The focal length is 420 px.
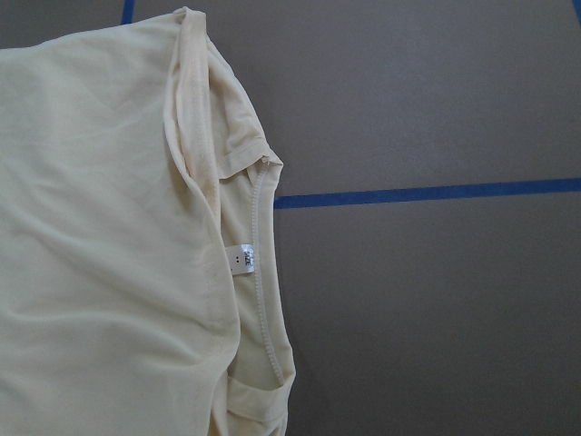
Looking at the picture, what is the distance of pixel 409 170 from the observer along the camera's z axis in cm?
31.3

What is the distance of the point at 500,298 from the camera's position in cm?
27.6

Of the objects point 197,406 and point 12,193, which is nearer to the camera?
point 197,406

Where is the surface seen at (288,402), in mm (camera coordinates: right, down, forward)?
(-2, 118, 265)

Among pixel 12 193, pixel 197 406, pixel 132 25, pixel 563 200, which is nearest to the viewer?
pixel 197 406

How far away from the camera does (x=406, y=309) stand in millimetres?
279

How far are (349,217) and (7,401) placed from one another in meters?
0.26

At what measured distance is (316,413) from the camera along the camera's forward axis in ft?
0.86

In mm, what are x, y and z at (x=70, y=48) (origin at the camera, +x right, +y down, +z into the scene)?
(-191, -145, 362)

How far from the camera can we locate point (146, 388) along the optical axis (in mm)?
274

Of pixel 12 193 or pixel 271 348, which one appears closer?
pixel 271 348

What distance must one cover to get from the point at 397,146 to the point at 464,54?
0.338 ft

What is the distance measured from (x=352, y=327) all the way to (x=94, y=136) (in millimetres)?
246

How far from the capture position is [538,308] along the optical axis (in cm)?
27.1

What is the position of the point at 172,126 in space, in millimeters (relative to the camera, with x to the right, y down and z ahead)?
(-91, -69, 322)

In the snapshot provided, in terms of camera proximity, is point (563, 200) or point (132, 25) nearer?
point (563, 200)

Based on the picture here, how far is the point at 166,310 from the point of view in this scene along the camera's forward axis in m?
0.28

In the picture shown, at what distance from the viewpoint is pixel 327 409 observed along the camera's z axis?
26.2 cm

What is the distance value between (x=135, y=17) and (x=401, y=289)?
34.6 centimetres

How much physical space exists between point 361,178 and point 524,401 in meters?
0.18

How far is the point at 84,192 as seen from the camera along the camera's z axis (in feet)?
1.04

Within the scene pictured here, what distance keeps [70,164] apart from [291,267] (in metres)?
0.19

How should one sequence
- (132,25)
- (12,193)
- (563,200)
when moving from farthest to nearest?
(132,25) → (12,193) → (563,200)
